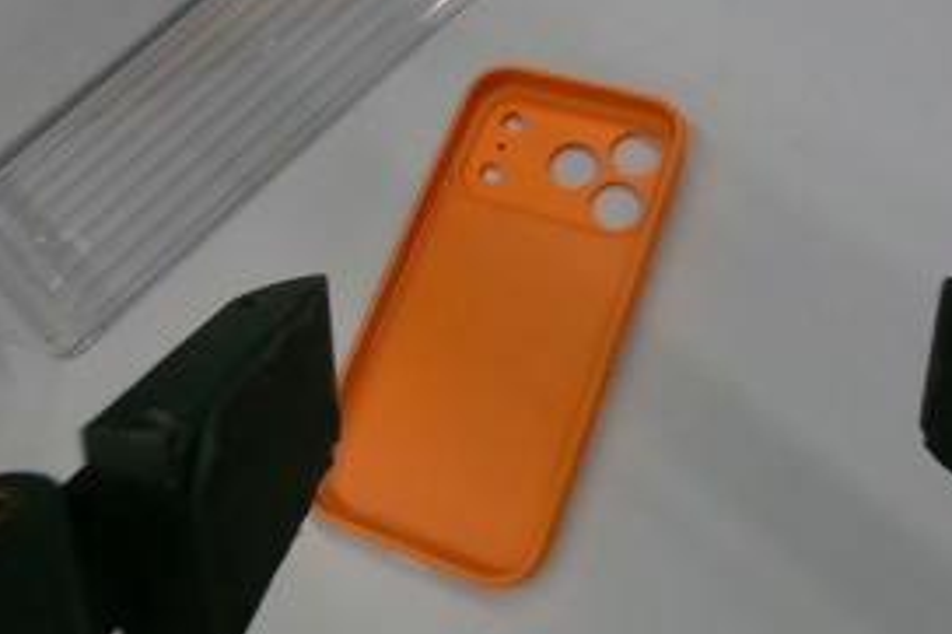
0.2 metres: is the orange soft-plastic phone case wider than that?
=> no
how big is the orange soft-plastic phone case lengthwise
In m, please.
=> 0.155 metres
